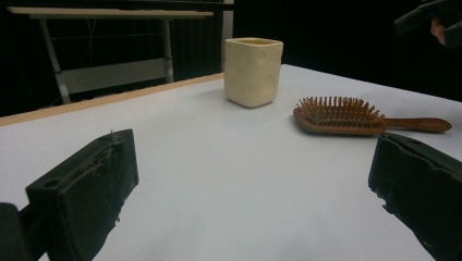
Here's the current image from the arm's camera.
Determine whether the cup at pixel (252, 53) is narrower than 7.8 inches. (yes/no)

yes

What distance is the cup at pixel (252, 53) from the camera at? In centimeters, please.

37.3 centimeters

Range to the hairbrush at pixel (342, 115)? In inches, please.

13.9 inches

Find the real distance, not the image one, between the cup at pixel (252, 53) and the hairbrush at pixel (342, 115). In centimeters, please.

16.8 centimeters

